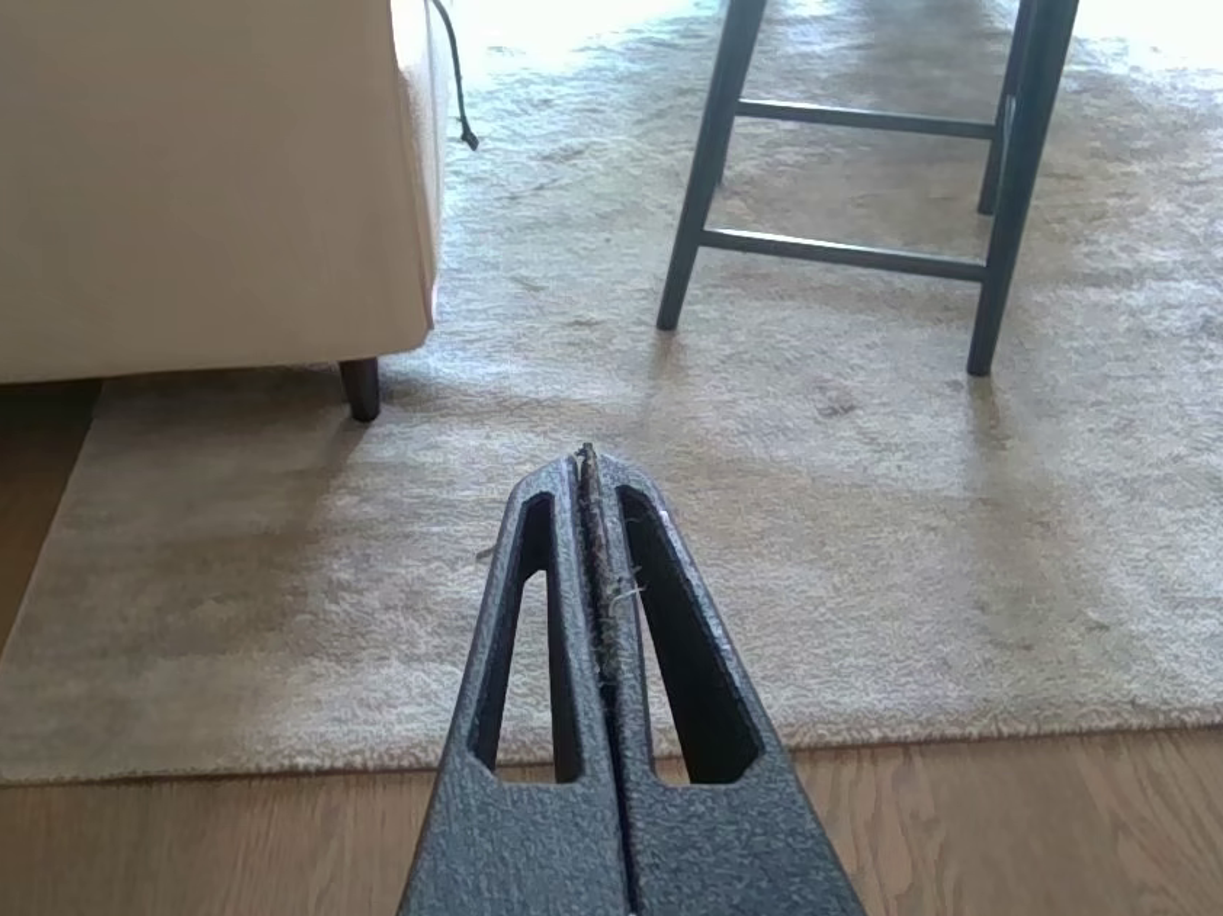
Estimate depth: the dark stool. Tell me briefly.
About 93.2 centimetres from the camera.
